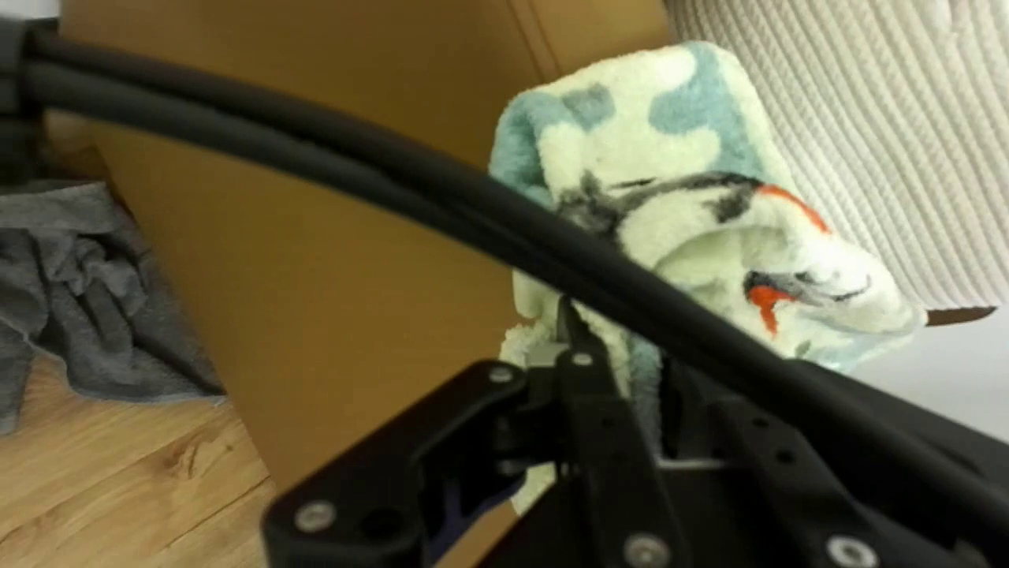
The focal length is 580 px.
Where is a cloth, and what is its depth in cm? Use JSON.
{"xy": [89, 308], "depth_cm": 68.1}
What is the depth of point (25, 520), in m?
0.636
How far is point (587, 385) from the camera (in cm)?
11.8
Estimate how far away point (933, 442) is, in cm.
9.9
